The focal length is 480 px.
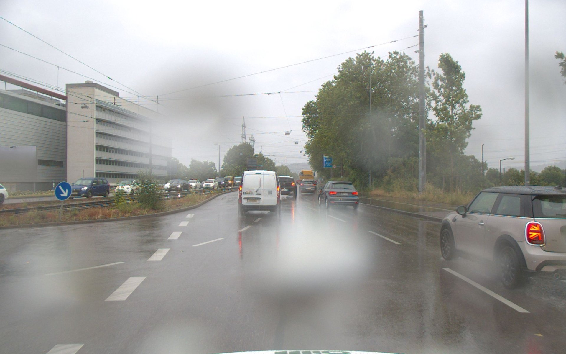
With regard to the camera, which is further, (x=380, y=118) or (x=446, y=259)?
(x=380, y=118)

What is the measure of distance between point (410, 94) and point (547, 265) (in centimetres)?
4414

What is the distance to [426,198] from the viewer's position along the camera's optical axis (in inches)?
1174

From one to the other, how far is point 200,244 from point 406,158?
2965 centimetres

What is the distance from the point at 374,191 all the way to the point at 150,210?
88.9 ft

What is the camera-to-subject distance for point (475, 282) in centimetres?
720

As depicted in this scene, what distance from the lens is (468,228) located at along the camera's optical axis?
332 inches

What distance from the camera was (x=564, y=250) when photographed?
6018 mm

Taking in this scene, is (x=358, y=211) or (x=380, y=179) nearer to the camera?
(x=358, y=211)

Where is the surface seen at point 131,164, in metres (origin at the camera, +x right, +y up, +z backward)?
(-5.32, 0.33, -16.23)

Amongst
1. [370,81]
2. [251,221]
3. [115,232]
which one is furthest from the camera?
[370,81]

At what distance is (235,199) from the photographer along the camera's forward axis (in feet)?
60.3

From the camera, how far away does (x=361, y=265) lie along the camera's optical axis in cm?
851

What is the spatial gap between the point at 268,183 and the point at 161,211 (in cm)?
443

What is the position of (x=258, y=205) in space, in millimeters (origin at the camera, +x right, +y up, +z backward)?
(-1126, -1145, -18448)

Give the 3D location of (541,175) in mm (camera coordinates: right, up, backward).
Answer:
(11933, -41, -22371)

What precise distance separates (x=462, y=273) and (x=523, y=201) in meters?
1.79

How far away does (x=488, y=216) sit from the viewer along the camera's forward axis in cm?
780

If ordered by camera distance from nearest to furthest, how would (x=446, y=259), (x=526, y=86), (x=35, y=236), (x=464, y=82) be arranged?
(x=446, y=259)
(x=35, y=236)
(x=526, y=86)
(x=464, y=82)

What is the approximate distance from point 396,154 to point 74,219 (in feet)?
115

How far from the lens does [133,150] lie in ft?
53.4

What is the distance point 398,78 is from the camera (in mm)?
47301

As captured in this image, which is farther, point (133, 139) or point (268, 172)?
point (268, 172)
